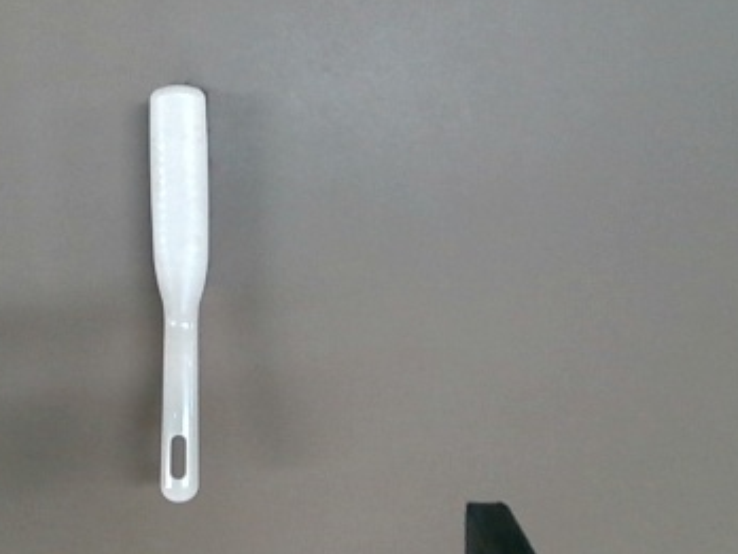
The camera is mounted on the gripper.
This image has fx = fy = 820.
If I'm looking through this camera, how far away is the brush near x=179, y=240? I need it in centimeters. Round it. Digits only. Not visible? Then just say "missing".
55
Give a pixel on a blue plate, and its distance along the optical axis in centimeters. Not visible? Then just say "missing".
missing
